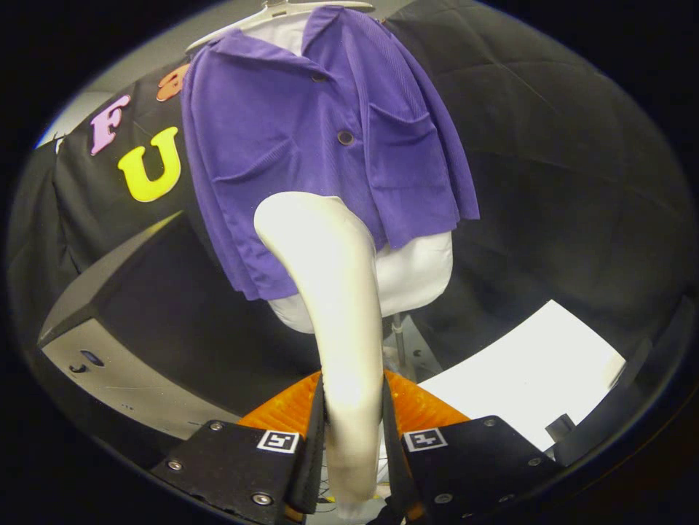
the spot at pixel [539, 297]-the spot at pixel [510, 282] closer to camera - the spot at pixel [539, 297]
distant one of the spot at pixel [321, 117], the spot at pixel [497, 405] - the spot at pixel [497, 405]
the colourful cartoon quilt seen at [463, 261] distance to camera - no colourful cartoon quilt visible
white torso form position in the image - [416, 278]
